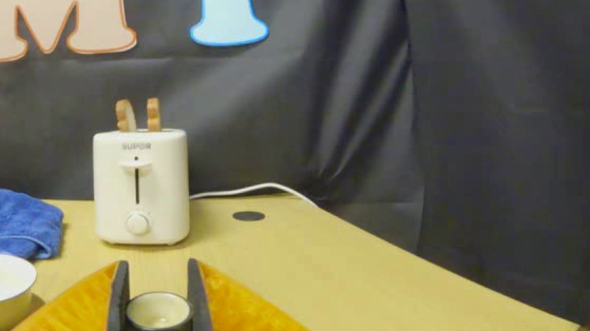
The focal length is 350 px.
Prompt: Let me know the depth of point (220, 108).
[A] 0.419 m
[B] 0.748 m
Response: [B]

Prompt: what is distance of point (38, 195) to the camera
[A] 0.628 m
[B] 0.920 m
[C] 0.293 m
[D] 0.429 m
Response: [A]

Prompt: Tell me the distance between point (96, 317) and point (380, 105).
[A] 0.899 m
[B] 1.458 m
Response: [A]

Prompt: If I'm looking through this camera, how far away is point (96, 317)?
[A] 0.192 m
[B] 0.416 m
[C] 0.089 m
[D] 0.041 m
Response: [C]

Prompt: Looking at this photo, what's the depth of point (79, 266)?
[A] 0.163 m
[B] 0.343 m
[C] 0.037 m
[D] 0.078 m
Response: [B]

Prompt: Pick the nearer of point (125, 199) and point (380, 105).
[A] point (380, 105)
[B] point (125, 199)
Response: [B]

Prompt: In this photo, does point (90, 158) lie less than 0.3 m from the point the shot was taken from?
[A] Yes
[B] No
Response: [B]

